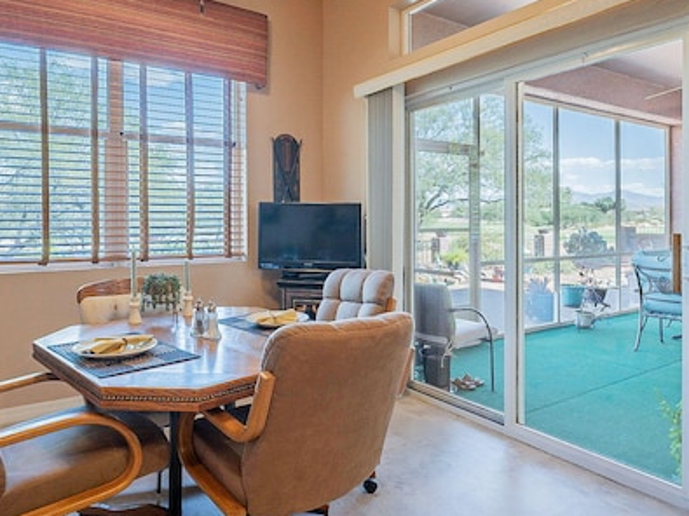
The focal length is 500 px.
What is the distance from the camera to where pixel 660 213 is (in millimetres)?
2672

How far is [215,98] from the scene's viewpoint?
3898 millimetres

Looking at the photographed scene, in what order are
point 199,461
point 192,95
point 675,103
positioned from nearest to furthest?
point 199,461
point 675,103
point 192,95

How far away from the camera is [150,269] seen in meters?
3.68

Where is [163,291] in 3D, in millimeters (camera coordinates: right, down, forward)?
(-993, 178, 2684)

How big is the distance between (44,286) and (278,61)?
2539 millimetres

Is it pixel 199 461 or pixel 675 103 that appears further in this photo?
pixel 675 103

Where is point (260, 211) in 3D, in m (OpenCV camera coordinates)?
(-0.68, -0.38, 3.97)

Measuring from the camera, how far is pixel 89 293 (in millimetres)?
2636

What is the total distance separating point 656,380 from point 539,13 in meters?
2.14

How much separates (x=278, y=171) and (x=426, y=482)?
8.64 feet

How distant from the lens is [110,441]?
177 centimetres

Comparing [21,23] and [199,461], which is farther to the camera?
[21,23]

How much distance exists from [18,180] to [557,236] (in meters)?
3.52

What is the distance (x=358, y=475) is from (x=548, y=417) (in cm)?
190

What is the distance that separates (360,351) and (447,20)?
9.53ft

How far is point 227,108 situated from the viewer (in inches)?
156

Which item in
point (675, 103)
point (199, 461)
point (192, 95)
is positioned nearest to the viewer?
point (199, 461)

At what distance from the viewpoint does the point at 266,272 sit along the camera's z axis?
13.9 feet

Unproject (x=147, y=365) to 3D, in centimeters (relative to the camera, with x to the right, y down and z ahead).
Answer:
(-71, 38, 179)

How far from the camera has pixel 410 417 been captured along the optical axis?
11.4 feet

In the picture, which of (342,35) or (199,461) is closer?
(199,461)

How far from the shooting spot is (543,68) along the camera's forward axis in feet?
9.38
